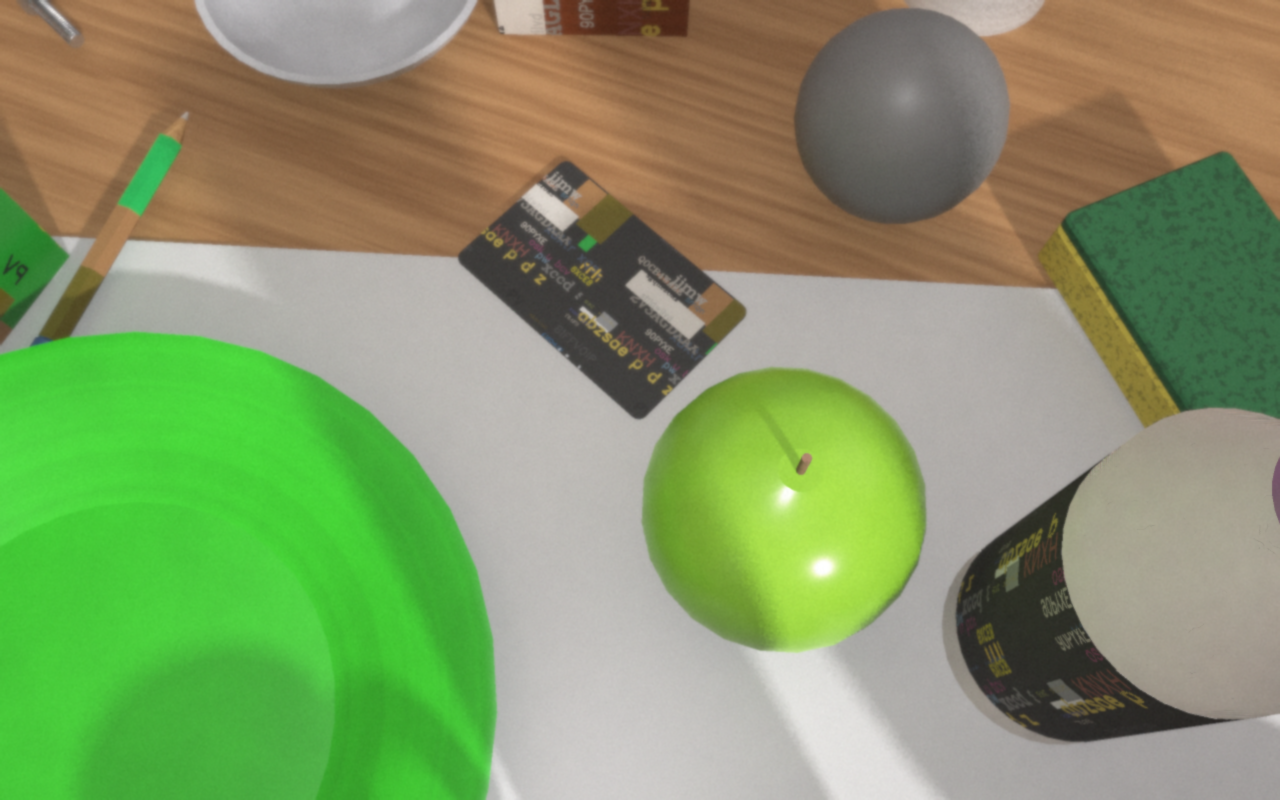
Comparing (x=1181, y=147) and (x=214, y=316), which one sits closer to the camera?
(x=214, y=316)

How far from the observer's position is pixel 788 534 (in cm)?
26.6

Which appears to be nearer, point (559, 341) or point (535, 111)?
point (559, 341)

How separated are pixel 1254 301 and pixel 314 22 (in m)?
0.333

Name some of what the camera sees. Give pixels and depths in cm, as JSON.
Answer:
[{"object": "ball", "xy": [901, 115], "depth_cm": 32.0}, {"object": "bolt", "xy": [53, 20], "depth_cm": 39.5}]

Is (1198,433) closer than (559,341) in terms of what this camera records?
Yes

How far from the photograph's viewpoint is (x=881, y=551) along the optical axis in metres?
0.271

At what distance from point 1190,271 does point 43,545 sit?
1.183 feet

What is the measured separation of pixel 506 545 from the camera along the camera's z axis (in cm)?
33.5

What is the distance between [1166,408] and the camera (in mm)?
333

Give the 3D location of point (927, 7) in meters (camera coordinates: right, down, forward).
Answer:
(0.106, -0.145, 0.402)

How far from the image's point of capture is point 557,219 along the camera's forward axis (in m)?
0.374

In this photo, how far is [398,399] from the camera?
351 millimetres

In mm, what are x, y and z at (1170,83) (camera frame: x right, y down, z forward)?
(194, -116, 399)

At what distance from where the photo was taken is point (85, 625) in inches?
12.66

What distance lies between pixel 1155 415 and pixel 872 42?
145 millimetres

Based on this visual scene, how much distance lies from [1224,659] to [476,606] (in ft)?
0.609

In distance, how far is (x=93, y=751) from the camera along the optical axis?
1.015 feet
